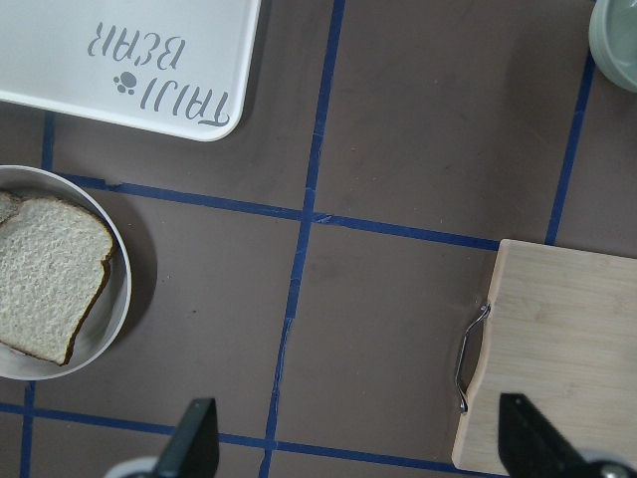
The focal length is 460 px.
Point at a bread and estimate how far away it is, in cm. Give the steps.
Location: (56, 248)
Opposite edges: (57, 199), (57, 362)
Size in pixels = 362 − 199 = 163 px
Actual size ≈ 14.4 cm
Distance from the camera = focal length × actual size / size in pixels = 460 × 14.4 / 163 = 40.6 cm
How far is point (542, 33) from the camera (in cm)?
41.8
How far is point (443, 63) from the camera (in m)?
0.42
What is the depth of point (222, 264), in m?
0.44
